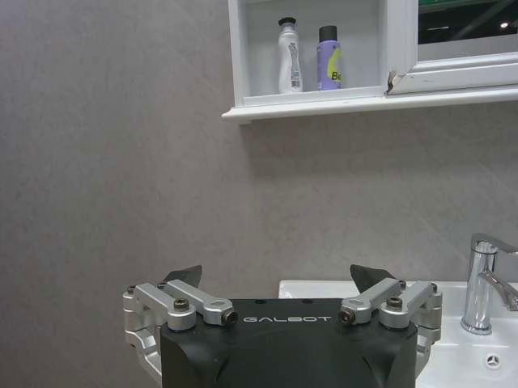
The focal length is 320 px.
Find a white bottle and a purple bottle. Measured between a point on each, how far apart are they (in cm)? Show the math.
White bottle: pixel (290, 76), depth ~ 59.9 cm
Purple bottle: pixel (328, 50), depth ~ 57.9 cm
Offset across the image ~ 8.0 cm
Depth offset = 59.9 - 57.9 = 2.0 cm
Straight-line distance = sqrt(offset across the image**2 + depth offset**2) = sqrt(8.0**2 + 2.0**2) = 8.2 cm
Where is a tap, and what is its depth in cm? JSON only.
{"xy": [482, 279], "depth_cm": 57.5}
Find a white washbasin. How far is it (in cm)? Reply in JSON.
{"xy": [466, 360], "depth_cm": 56.9}
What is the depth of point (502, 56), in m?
0.497
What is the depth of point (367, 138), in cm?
65.7
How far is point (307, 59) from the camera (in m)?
0.657
